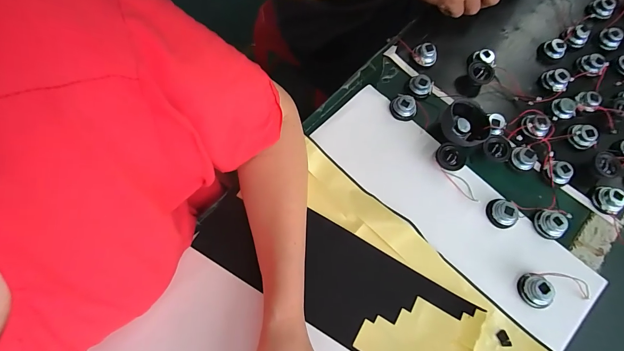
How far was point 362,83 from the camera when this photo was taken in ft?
1.443

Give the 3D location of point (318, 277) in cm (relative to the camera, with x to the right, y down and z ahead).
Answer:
(0.7, 11.7, 35.8)

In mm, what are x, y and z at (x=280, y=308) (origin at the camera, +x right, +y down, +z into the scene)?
(-29, 123, 287)

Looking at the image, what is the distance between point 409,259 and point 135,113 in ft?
1.018

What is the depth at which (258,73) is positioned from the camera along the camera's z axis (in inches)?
11.15

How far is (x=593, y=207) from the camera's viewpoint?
1.301ft

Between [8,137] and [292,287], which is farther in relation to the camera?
[292,287]

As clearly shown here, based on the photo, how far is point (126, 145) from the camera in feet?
0.568

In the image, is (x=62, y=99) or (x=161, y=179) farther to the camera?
(x=161, y=179)

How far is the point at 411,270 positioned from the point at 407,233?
43mm

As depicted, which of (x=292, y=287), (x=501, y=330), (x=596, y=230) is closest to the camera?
(x=292, y=287)

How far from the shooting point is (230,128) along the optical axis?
25.2 centimetres

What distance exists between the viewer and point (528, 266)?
0.368 metres

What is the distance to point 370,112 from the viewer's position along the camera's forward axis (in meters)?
0.425

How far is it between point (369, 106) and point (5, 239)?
14.94 inches

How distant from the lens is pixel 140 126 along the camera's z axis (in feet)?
0.569

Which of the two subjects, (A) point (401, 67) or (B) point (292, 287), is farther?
(A) point (401, 67)

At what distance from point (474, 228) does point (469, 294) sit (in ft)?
0.264

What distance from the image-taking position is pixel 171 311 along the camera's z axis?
0.338 metres

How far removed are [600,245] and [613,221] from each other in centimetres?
3.9

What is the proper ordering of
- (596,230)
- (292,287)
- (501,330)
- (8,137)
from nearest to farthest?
(8,137)
(292,287)
(501,330)
(596,230)

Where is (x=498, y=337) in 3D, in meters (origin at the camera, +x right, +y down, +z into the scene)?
(0.203, 0.177, 0.339)

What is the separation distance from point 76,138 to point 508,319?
0.424 m
